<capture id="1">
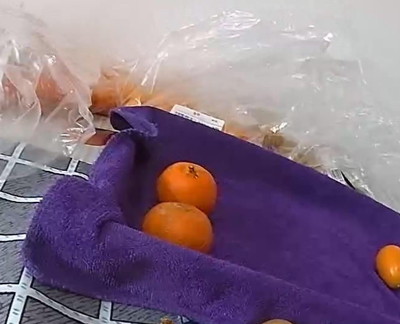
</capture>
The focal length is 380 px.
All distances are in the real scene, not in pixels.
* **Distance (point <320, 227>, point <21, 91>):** 29 cm
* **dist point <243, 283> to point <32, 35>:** 29 cm
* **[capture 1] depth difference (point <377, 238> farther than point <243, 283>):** 20 cm
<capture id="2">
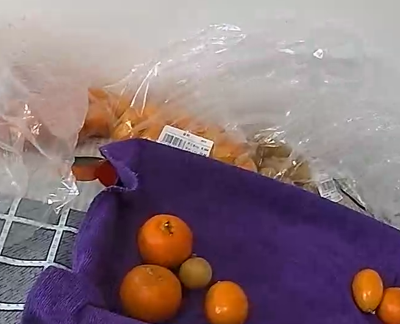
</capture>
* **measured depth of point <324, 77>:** 46 cm
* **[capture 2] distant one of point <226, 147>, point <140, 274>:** point <226, 147>
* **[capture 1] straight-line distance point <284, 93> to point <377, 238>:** 20 cm
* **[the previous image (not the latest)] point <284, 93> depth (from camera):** 46 cm
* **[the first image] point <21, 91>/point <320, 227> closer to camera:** point <21, 91>
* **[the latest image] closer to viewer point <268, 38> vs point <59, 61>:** point <268, 38>
